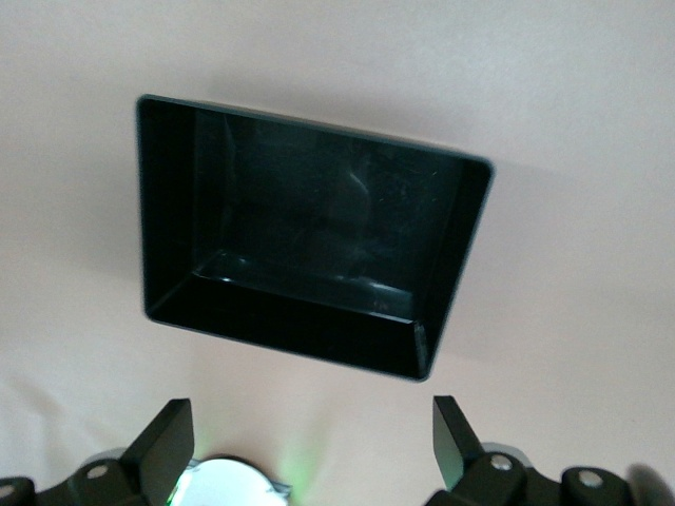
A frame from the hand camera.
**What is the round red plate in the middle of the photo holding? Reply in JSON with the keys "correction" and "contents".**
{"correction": "There is no round red plate; the thing in the middle is a black, four-sided container.", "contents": "nothing, it looks empty"}

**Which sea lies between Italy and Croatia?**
The Adriatic Sea

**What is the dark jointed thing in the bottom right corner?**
A gripper finger

**Give the depth of the box at (311, 232) relative to the camera. Measure in centimetres. Number only.**
50

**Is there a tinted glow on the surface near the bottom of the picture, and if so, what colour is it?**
Yes, a green glow

